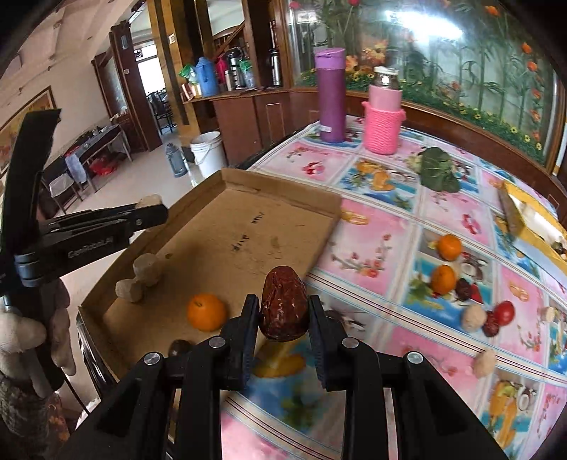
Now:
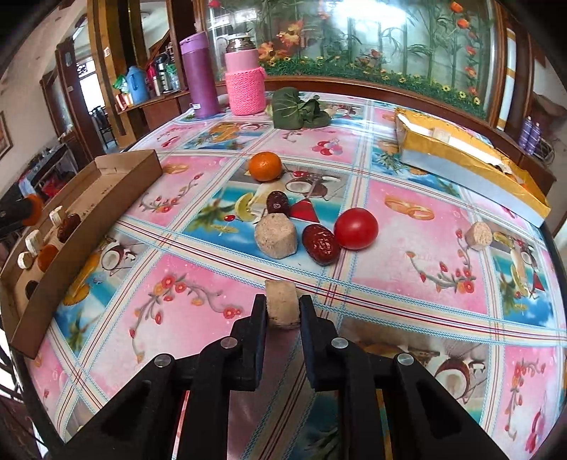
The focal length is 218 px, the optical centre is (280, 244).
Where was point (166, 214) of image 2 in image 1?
[376, 280]
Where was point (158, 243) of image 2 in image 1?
[384, 315]
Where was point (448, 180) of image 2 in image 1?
[534, 262]
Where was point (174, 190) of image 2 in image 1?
[369, 249]
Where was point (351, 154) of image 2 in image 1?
[486, 234]
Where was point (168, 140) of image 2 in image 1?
[309, 165]
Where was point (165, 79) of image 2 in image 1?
[237, 75]
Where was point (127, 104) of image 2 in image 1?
[193, 95]
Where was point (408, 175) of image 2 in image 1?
[516, 259]
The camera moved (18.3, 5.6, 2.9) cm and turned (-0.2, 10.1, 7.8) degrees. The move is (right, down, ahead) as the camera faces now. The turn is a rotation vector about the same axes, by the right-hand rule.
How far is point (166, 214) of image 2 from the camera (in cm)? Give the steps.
In image 1: (376, 280)
Lens distortion: too large to triangulate
Depth by eye ≈ 19.8 cm
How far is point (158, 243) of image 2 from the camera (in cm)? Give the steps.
In image 1: (384, 315)
Lens distortion: too large to triangulate
Depth by eye ≈ 17.2 cm
